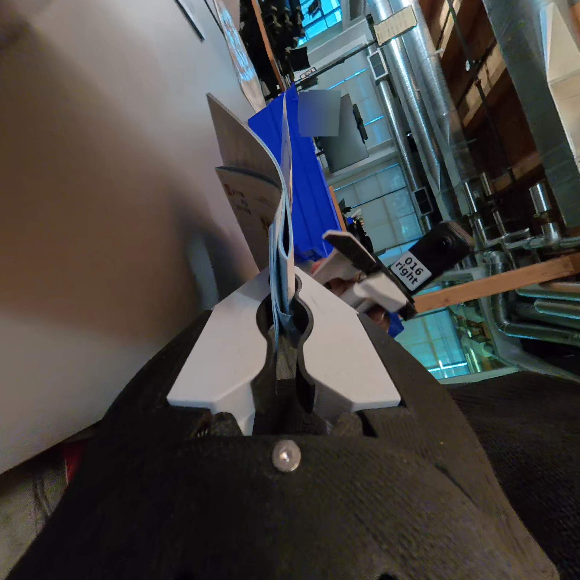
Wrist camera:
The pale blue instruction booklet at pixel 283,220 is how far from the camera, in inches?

around 3.7 inches

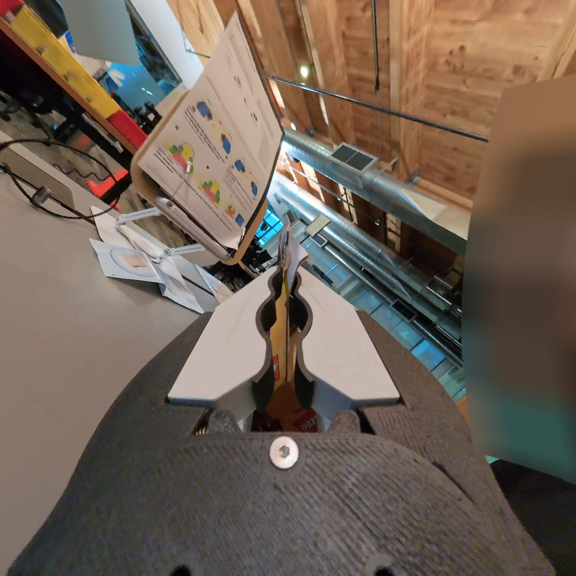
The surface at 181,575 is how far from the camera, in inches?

around 1.5 inches

